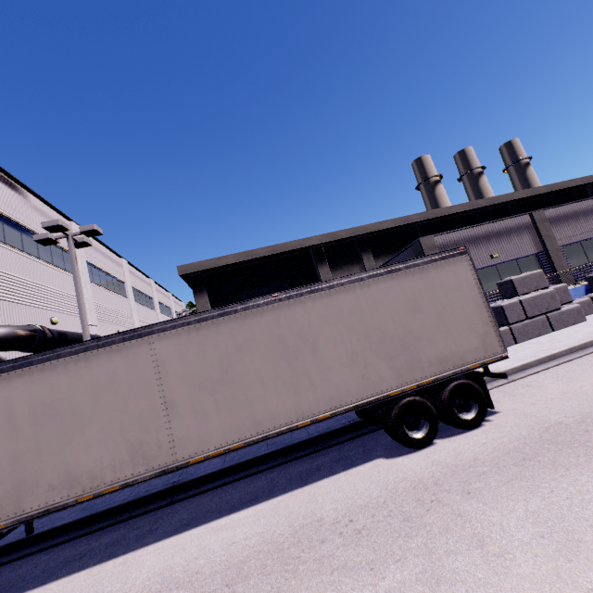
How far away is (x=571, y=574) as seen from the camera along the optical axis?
9.52 ft

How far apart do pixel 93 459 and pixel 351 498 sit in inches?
188

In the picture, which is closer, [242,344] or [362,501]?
[362,501]

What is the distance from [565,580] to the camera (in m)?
2.86

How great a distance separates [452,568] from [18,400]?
24.0 ft

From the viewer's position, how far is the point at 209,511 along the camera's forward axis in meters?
6.27

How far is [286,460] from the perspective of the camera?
25.3ft

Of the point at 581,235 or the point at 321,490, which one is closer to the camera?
the point at 321,490

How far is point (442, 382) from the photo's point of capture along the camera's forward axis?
7012 millimetres

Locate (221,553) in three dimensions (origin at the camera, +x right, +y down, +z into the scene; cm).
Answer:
(-120, 413, 477)

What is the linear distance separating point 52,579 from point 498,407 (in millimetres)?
10008

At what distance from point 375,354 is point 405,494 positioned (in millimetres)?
2587

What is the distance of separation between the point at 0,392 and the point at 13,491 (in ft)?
5.73

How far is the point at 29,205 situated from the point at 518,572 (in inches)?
918

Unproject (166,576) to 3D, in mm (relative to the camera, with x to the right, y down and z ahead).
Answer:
(-2015, 4339, 4590)

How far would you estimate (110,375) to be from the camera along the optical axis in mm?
5766

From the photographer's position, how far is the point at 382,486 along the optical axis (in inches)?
211

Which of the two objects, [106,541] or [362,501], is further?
[106,541]

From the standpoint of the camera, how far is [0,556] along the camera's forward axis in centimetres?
684

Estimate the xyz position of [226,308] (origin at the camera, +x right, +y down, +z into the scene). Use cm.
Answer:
(-150, 25, 636)

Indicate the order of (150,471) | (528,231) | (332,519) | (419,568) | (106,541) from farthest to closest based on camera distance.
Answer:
(528,231), (106,541), (150,471), (332,519), (419,568)

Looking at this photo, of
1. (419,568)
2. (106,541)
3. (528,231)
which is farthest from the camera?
(528,231)

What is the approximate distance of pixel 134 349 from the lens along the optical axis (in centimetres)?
591
